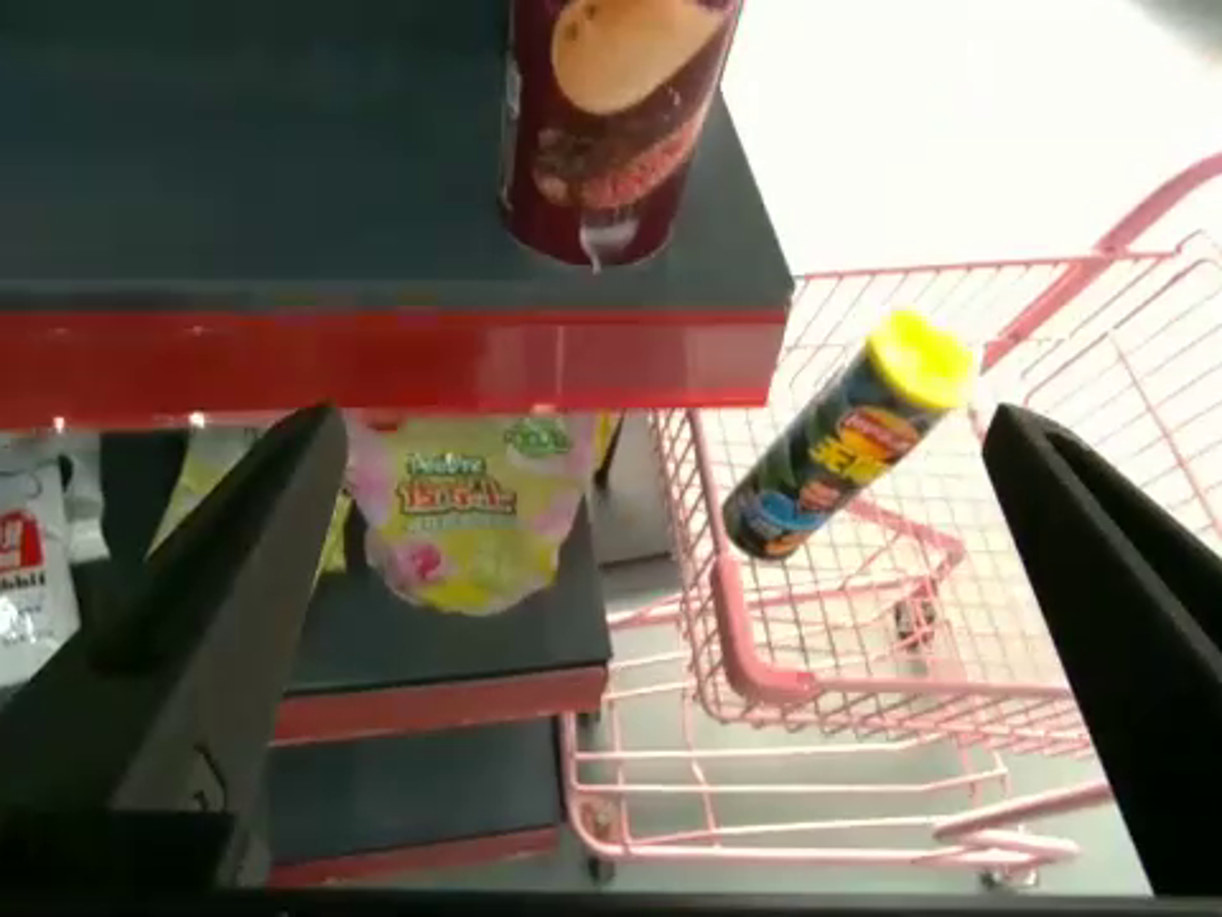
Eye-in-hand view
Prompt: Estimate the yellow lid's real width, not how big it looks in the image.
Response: 2.4 inches

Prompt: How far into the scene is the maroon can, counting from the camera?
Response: 9.5 inches

